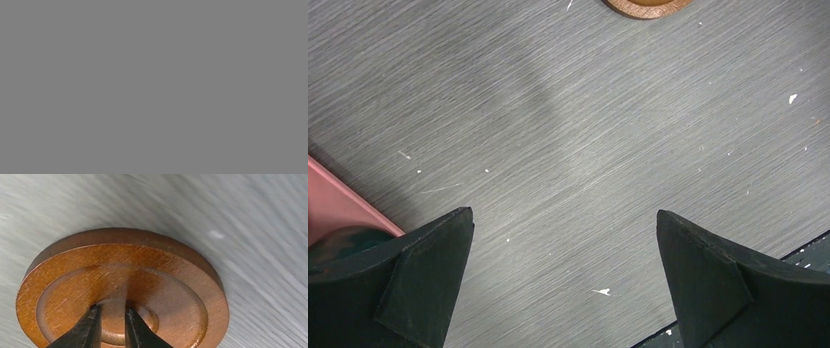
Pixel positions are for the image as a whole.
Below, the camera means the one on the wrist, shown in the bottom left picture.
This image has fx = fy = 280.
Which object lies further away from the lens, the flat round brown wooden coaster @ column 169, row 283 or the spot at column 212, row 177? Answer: the flat round brown wooden coaster @ column 169, row 283
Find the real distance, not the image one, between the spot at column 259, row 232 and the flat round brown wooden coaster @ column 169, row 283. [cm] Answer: 4.3 cm
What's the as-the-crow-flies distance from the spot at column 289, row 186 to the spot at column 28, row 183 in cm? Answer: 9.7 cm
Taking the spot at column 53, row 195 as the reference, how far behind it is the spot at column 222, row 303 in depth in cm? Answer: 3.2 cm
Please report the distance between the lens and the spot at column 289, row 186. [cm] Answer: 11.0 cm
